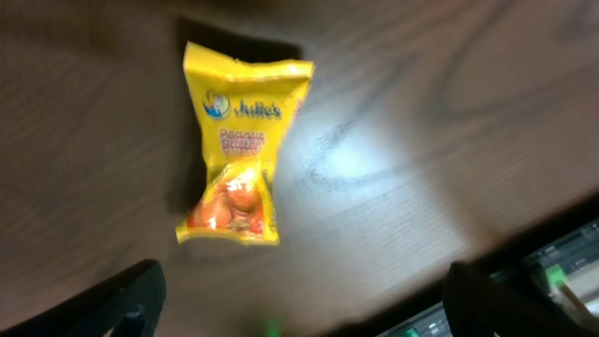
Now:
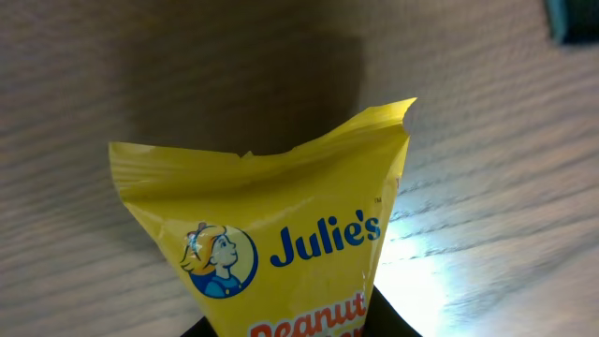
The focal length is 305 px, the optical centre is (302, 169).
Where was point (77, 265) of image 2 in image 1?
[99, 167]
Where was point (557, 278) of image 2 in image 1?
[371, 111]
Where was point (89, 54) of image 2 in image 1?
[62, 44]
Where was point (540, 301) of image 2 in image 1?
[366, 127]
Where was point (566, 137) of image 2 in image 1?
[344, 26]
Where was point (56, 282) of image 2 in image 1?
[92, 180]
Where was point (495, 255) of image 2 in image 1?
[330, 105]
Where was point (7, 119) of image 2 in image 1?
[31, 92]
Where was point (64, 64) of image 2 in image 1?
[50, 53]
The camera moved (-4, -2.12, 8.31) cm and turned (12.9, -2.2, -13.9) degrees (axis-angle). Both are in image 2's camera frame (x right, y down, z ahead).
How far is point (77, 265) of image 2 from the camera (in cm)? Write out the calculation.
Same point in image 1: (99, 167)
Lens distortion: small
Without the rotation = (99, 167) rotated by (-12.9, 2.2, 13.9) degrees = (112, 188)
Parallax in y = 188 - 265 = -77 px
Pixels from centre = 188 - 169 = 19 px
Depth = (focal length * move down - pixels from centre * move ahead) / parallax = (305 * (-2.12) - 19 * 8.31) / (-77) = (-646.6 - 157.89) / (-77) = -804.49 / (-77) = 10.4 cm
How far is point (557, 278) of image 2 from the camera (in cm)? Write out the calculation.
Same point in image 1: (371, 111)
Lens distortion: small
Without the rotation = (371, 111) rotated by (-12.9, 2.2, 13.9) degrees = (386, 199)
Parallax in x = 386 - 557 = -171 px
Pixels from centre = 386 - 302 = 84 px
Depth = (focal length * move right - pixels from centre * move ahead) / parallax = (305 * (-4) - 84 * 8.31) / (-171) = (-1220 - 698.04) / (-171) = -1918.04 / (-171) = 11.2 cm
